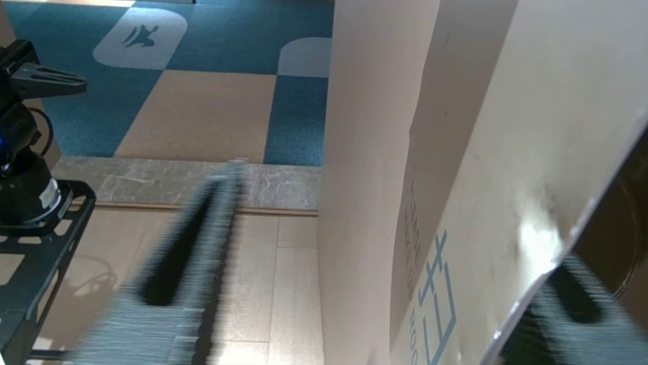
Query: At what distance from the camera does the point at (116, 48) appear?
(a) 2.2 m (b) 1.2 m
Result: (a) 2.2 m
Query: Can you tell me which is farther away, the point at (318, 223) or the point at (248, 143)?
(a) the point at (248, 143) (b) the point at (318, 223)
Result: (a) the point at (248, 143)
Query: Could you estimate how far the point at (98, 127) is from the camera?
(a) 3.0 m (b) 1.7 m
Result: (b) 1.7 m
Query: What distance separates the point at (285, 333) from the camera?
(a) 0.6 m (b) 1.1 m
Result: (b) 1.1 m
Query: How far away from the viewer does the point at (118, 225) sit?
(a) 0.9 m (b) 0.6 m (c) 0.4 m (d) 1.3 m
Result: (d) 1.3 m
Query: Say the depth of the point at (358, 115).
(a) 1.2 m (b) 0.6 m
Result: (b) 0.6 m
